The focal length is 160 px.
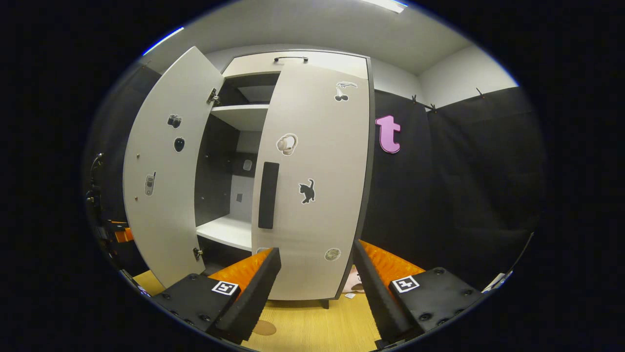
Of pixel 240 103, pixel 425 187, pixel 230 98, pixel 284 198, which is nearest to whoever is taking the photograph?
pixel 284 198

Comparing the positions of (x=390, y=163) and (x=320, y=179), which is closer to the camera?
(x=320, y=179)

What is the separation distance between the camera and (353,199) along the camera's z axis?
1.196 ft

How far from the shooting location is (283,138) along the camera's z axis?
1.132 ft

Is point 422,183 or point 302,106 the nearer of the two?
point 302,106

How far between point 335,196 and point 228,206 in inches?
22.66

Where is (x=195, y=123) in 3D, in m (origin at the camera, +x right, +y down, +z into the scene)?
(-0.347, -0.189, 0.335)

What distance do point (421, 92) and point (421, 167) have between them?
1.481 m

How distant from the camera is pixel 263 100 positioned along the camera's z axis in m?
0.641

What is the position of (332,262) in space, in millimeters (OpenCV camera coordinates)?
(51, 250, 363)

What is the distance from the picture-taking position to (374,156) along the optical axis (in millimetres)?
897

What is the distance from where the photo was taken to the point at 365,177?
1.207 feet

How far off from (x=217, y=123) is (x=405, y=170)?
3.484 feet

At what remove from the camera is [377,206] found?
890 mm

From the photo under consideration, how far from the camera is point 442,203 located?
77.7cm

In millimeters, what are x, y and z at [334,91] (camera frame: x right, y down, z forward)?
(57, -269, 356)

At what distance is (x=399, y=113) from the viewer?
2.963 ft

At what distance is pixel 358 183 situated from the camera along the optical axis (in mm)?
365

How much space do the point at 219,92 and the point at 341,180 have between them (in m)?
0.535

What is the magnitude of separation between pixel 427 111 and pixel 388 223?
1065 mm

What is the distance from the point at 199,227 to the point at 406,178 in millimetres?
1125

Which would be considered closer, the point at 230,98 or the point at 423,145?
the point at 230,98

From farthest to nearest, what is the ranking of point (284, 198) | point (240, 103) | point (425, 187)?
point (425, 187), point (240, 103), point (284, 198)
